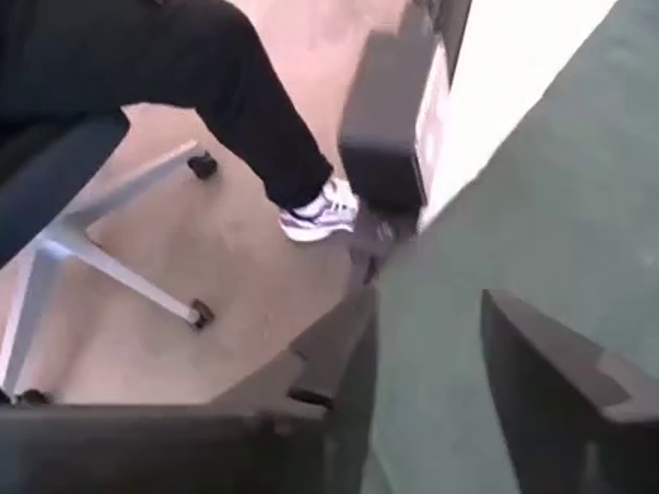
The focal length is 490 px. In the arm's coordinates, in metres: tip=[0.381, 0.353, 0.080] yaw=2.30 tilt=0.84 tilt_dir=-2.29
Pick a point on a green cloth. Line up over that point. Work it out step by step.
Green cloth: at (658, 210)
Going straight down, the gripper lands at: (438, 364)
Error right in the picture ≈ 0.084 m
Error up in the picture ≈ 0.054 m
Picture right, in the arm's axes = (cos(yaw), sin(yaw)) = (cos(2.30), sin(2.30)) = (-0.666, 0.746)
Picture up, in the arm's axes = (-sin(yaw), cos(yaw)) = (-0.746, -0.666)
Move = error right × picture right + error up × picture up = 0.084 × (-0.666, 0.746) + 0.054 × (-0.746, -0.666) = (-0.096, 0.027) m
Goal = tip + move = (0.381, 0.353) + (-0.096, 0.027) = (0.285, 0.380) m
Length of the move = √((-0.096)² + 0.027²) = 0.100 m
Already lined up (within 0.02 m)? 0.100 ≥ 0.02, so no
